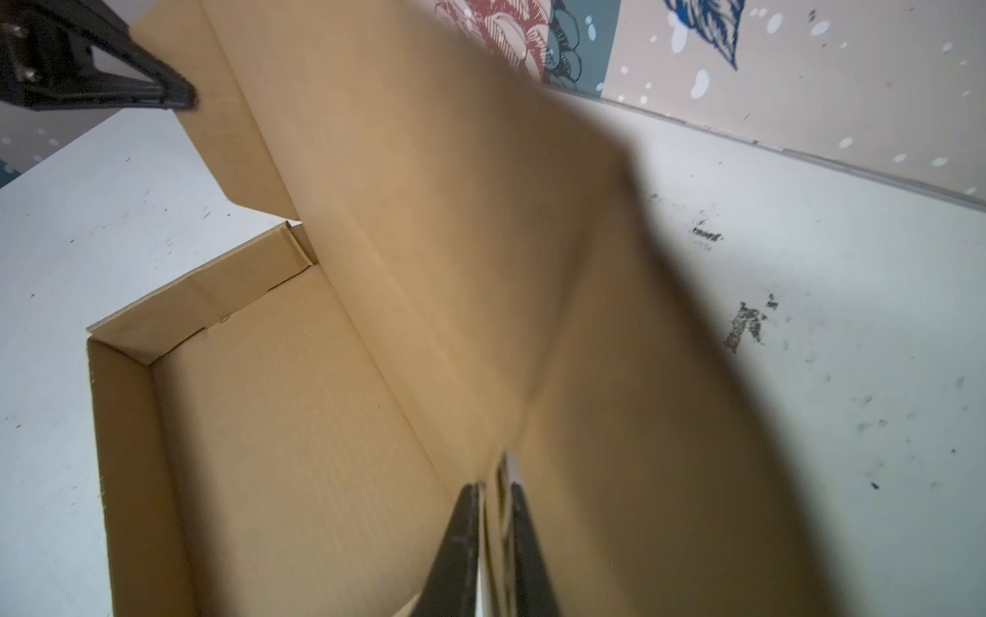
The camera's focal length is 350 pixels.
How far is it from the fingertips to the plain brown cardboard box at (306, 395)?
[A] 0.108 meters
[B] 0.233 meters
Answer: B
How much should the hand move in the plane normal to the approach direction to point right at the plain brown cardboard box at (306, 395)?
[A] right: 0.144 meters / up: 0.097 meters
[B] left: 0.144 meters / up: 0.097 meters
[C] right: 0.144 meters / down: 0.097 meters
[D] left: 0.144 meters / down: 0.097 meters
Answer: D
